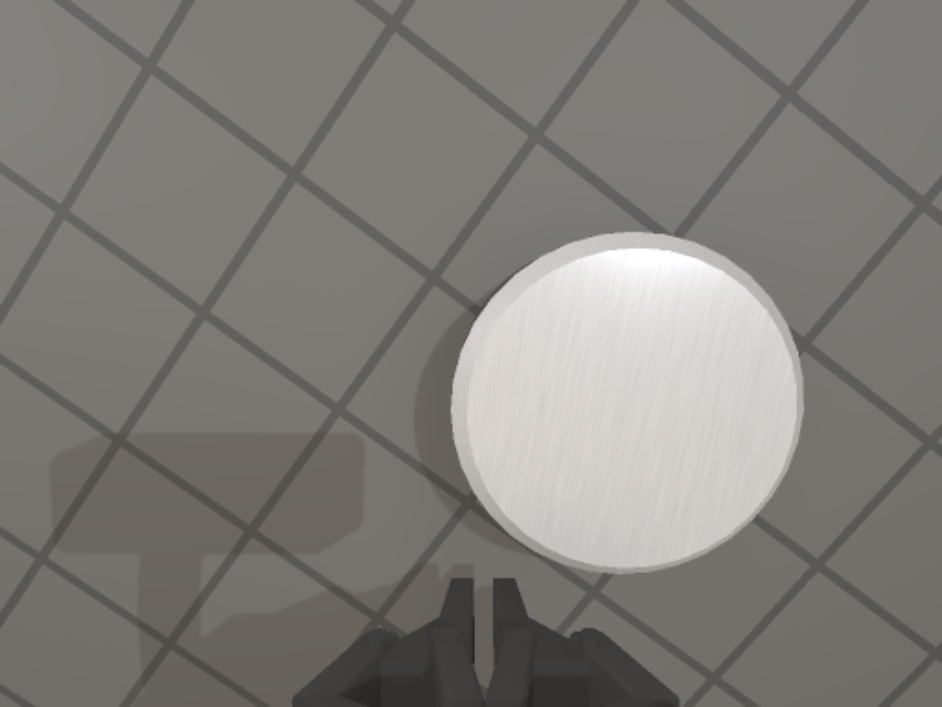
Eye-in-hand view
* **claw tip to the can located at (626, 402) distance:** 2.7 inches
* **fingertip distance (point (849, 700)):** 5.2 inches
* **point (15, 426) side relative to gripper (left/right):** Left
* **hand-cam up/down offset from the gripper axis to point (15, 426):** Up 1.6 inches
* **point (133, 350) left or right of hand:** Left
